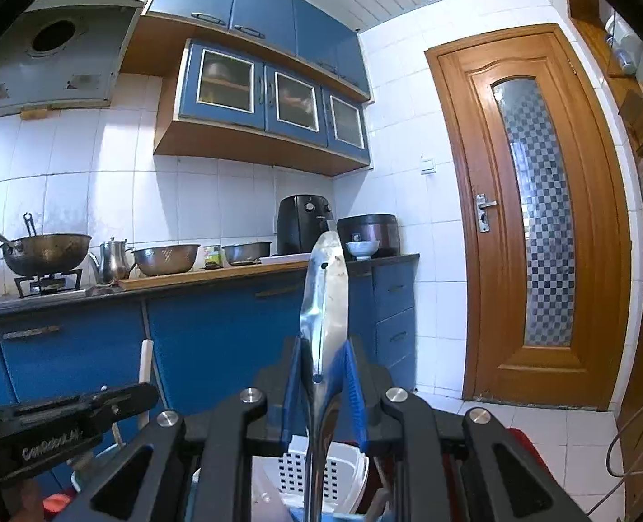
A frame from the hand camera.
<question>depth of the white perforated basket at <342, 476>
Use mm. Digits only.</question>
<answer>206</answer>
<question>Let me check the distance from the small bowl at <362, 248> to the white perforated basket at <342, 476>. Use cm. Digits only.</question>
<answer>99.6</answer>
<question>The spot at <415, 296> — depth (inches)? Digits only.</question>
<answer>56.3</answer>
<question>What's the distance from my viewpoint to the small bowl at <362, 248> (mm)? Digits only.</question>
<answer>1156</answer>
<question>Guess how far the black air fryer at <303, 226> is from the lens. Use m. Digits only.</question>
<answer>1.129</answer>
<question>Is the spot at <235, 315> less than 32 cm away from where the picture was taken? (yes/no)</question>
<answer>No.</answer>
